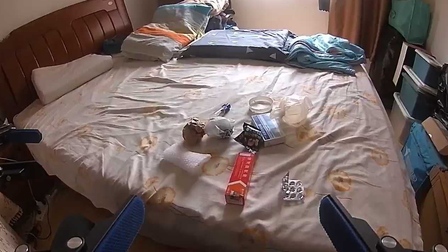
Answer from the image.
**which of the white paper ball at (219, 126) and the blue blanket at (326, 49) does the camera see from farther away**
the blue blanket

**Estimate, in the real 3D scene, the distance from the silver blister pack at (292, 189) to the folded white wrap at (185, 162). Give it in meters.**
0.27 meters

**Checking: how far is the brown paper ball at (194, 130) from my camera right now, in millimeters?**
621 millimeters or so.

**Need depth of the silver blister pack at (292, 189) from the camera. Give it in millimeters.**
Depth: 483 millimeters.

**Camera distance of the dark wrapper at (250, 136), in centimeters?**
Its depth is about 60 centimeters.

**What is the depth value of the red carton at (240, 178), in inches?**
I'd say 19 inches.

